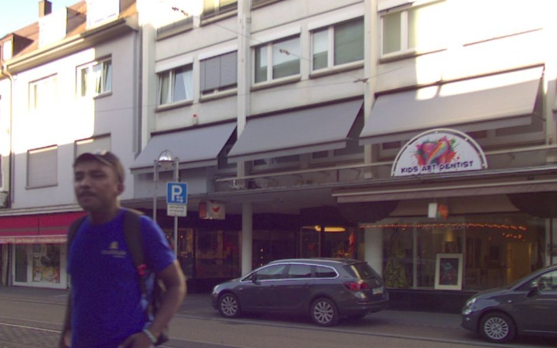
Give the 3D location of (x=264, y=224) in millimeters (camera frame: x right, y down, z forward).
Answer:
(-614, 2050, 24195)

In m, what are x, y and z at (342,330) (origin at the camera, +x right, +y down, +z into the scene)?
(1.41, 3.40, 13.06)

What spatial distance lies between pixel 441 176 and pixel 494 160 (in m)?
2.27

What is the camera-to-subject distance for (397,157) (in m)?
17.4

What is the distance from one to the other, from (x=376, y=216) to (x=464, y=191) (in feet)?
9.39

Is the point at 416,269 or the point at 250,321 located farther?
the point at 416,269

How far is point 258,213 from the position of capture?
891 inches

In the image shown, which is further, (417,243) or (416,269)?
(417,243)

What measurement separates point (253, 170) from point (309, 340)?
9584 millimetres

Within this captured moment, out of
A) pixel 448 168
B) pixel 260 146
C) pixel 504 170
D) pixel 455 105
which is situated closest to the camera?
pixel 504 170

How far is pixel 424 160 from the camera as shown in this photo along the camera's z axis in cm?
1544

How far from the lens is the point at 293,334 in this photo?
40.2ft

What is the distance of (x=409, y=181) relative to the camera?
1498cm

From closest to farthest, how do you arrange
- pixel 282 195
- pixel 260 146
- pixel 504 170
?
pixel 504 170
pixel 282 195
pixel 260 146

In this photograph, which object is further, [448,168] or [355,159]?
[355,159]

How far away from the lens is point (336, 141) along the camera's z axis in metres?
16.9

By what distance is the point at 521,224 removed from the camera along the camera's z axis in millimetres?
26289

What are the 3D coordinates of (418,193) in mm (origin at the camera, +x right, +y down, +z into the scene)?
(3358, 514, 15120)

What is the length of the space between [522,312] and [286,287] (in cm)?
493

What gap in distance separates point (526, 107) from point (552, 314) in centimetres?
549

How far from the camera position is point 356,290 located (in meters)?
13.0

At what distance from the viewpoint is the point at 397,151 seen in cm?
1758

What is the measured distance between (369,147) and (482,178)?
12.5ft
